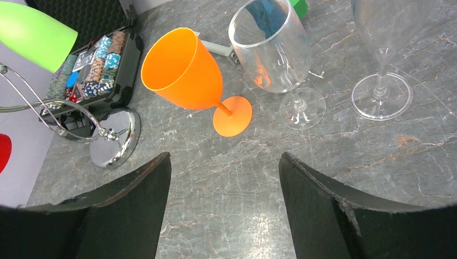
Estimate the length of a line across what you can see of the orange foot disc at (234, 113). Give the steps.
Physical size: about 7.4 cm
Opposite edges: (218, 133), (246, 100)
Size in pixels = sqrt((246 - 218)^2 + (133 - 100)^2) = 43 px
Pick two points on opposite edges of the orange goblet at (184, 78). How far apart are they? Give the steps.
Physical size: about 18.1 cm
Opposite edges: (156, 42), (230, 136)
Size in pixels = sqrt((230 - 156)^2 + (136 - 42)^2) = 120 px
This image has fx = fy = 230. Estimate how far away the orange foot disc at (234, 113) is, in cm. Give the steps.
Distance = focal length * physical size / size in pixels = 230 * 7.4 / 43 = 39.6 cm
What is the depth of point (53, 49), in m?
0.360
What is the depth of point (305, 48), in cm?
21.4
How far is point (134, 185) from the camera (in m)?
0.092
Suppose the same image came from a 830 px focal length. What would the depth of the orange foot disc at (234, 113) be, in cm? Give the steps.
Distance = focal length * physical size / size in pixels = 830 * 7.4 / 43 = 142.8 cm
